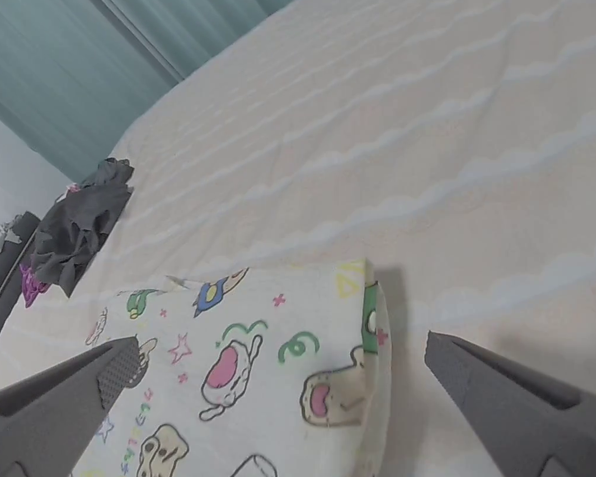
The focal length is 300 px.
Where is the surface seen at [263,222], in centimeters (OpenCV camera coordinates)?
(-3.1, -1.4, 27.7)

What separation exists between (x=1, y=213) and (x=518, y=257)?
9.747 feet

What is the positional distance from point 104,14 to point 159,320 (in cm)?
179.6

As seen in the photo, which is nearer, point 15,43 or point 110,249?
point 110,249

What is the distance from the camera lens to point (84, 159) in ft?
6.705

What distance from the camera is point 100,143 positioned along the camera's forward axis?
6.250ft

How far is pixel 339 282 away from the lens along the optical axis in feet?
0.511

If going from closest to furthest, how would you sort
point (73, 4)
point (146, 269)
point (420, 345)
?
point (420, 345) → point (146, 269) → point (73, 4)

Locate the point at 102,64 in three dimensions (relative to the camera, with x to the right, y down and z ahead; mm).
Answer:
(-1159, -1003, 1400)

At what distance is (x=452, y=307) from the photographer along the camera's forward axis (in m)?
0.148

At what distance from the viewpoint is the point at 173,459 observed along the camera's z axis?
5.84 inches

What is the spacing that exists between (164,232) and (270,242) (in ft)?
0.664

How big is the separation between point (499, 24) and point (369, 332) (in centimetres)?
31.8

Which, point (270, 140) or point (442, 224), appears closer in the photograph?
point (442, 224)

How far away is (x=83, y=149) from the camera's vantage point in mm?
1954

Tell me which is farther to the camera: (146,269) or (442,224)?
(146,269)

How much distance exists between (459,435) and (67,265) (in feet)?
2.060

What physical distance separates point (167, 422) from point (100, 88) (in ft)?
6.803

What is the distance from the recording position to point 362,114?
0.282 meters

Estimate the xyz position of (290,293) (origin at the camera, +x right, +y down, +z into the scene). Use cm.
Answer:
(-0.4, 3.0, 16.7)

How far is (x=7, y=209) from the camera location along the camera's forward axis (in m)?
1.813

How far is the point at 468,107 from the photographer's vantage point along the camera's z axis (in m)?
0.207

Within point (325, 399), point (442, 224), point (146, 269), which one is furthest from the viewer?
point (146, 269)
